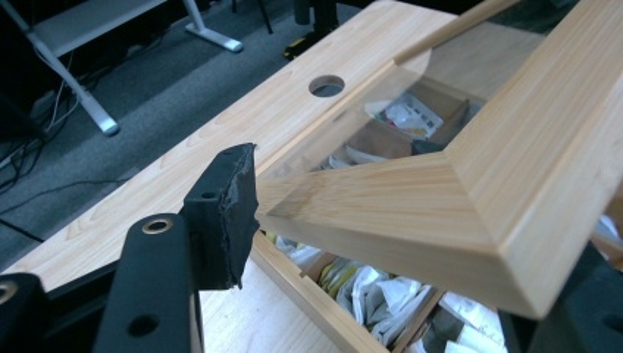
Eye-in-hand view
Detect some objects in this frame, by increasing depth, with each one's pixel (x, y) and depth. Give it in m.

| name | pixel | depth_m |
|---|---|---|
| wooden compartment box | [356, 128] | 0.296 |
| white table leg | [107, 125] | 1.466 |
| white table leg | [197, 27] | 1.874 |

